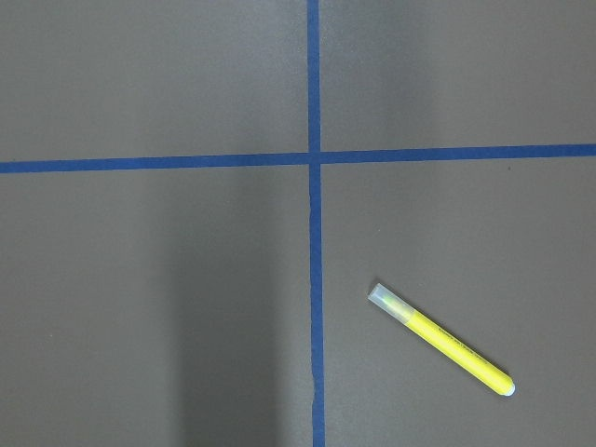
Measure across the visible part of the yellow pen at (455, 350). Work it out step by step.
Real span ≈ 13.6 cm
Endpoints: (373, 291), (513, 392)
Span in the image = √((513 − 373)² + (392 − 291)²) = 173 px
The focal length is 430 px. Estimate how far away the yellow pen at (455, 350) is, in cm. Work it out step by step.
Depth = focal length × real span / span in the image = 430 × 13.6 / 173 = 33.8 cm
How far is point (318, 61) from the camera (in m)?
0.366
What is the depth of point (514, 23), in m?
0.356
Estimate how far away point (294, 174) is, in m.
0.365
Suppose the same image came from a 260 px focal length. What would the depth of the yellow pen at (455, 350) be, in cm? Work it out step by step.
Depth = focal length × real span / span in the image = 260 × 13.6 / 173 = 20.4 cm
